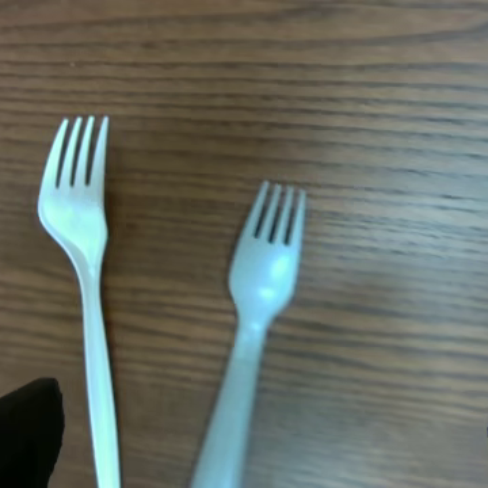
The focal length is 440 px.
I'd like the distance from the camera to the fork at (265,269). [meters] Answer: 0.176
For the fork at (265,269), what's the left/right correction for the gripper (meters)? Answer: 0.005 left
